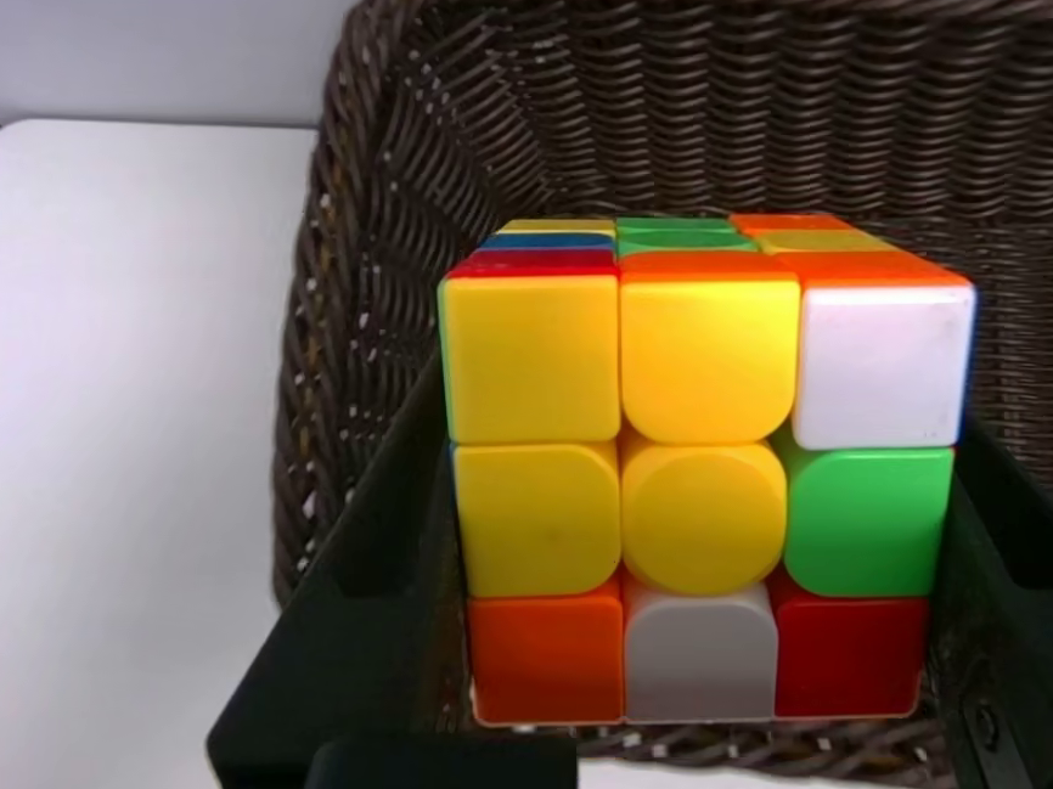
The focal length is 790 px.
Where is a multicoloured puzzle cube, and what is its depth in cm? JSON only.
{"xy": [700, 462], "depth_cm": 9.4}
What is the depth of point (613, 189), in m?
0.290
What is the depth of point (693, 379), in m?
0.091
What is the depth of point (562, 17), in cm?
21.7
